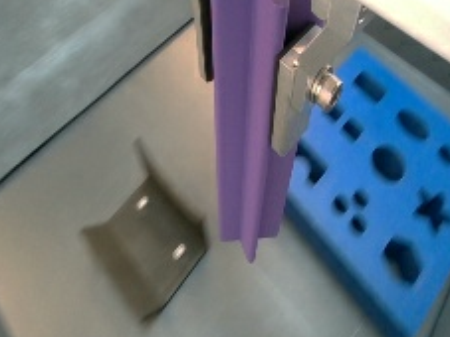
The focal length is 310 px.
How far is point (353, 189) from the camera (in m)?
0.385
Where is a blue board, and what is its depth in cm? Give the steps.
Position in the image: (387, 189)
Opposite edges: (327, 258), (446, 120)
Size in pixels = sqrt((446 - 327)**2 + (258 - 120)**2) = 182 px
True size ~ 22.9 cm
Distance = focal length * true size / size in pixels = 310 * 22.9 / 182 = 39.0 cm
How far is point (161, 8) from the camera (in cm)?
55.4
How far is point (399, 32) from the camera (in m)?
0.524
